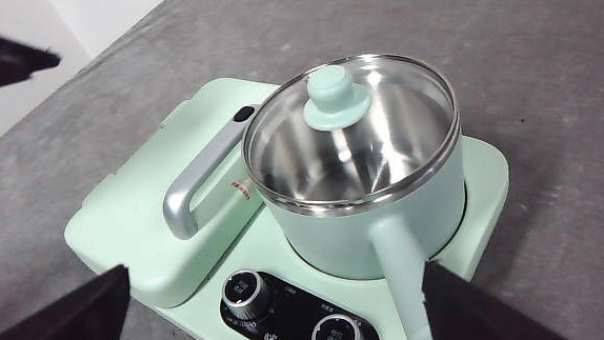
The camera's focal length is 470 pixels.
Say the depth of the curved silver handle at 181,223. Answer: 39.0cm
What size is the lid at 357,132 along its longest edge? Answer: 15.2cm
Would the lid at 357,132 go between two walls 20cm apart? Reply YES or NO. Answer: YES
